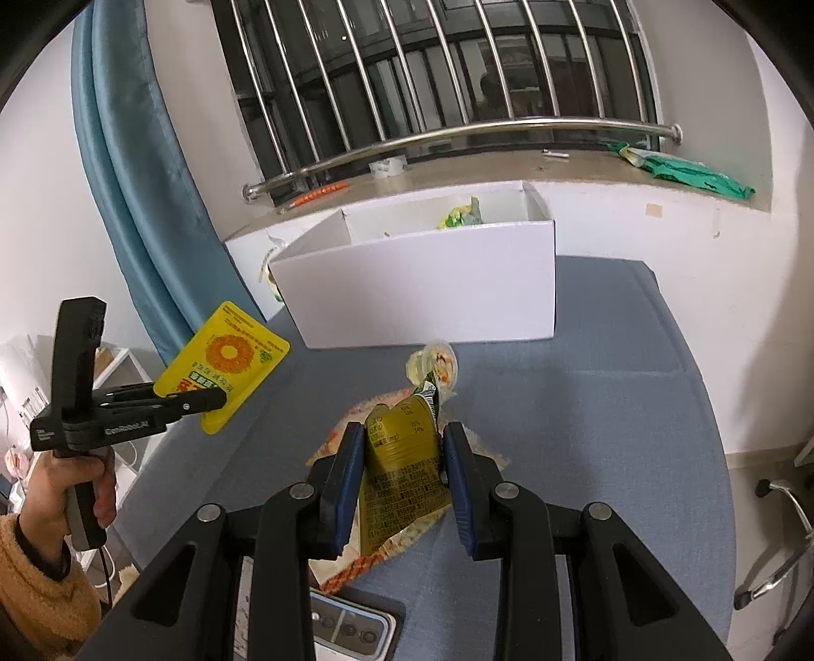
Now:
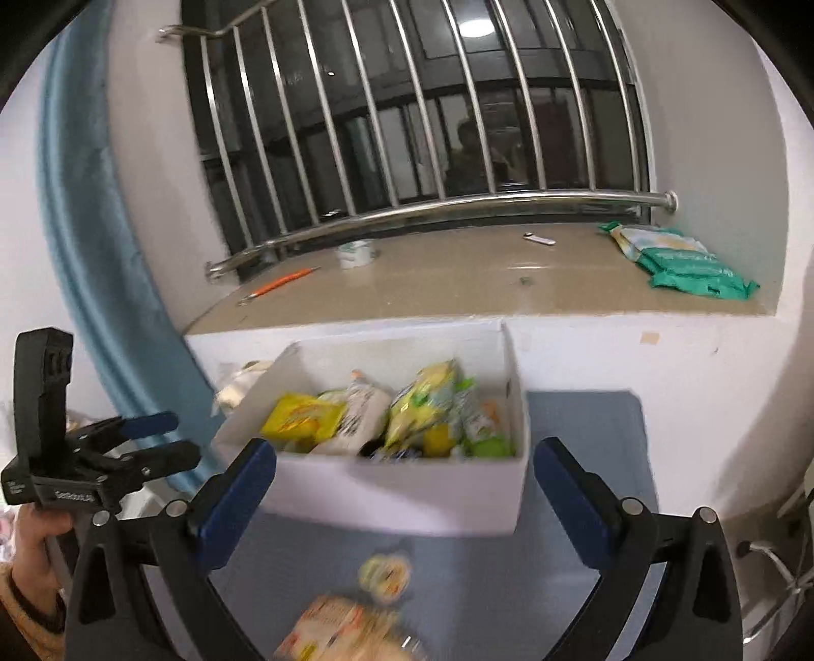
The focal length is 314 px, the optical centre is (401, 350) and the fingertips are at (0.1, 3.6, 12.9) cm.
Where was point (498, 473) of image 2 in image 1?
[530, 233]
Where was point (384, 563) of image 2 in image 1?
[431, 350]
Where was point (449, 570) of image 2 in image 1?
[493, 370]
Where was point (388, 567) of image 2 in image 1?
[435, 353]
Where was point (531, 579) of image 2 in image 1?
[576, 376]
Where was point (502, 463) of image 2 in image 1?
[533, 223]
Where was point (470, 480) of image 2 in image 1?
[507, 246]
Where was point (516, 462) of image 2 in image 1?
[545, 221]
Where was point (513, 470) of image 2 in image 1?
[544, 229]
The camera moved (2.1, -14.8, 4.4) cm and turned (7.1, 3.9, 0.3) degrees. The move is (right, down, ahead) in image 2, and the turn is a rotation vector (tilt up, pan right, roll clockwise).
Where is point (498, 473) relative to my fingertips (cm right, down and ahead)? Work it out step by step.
Match in image 1: (530, 233)
Lens distortion: too large to triangulate
Estimated depth ≈ 19.4 cm
Right of the camera ≈ 6.6 cm
Down from the camera ≈ 8.3 cm
Offset = (right, down, depth) - fingertips = (6.6, 8.3, 19.4) - (0.1, 3.6, 12.9) = (6.5, 4.7, 6.5) cm
Would the fingertips close on that exact spot? no
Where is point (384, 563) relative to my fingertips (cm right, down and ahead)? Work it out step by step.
Match in image 1: (431, 350)
Lens distortion: too large to triangulate
Estimated depth ≈ 22.5 cm
Right of the camera ≈ -1.4 cm
Down from the camera ≈ 18.4 cm
Offset = (right, down, depth) - fingertips = (-1.4, 18.4, 22.5) - (0.1, 3.6, 12.9) = (-1.5, 14.8, 9.6) cm
Would the fingertips close on that exact spot? no
